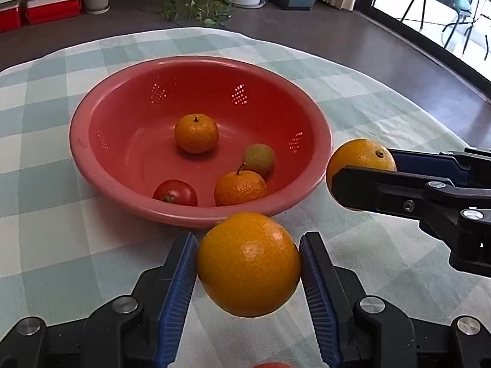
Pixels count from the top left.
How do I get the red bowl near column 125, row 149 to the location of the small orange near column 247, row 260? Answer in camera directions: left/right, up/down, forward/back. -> right: 10.4 centimeters; down: 4.0 centimeters; back: 16.5 centimeters
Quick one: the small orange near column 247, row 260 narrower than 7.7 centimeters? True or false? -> true
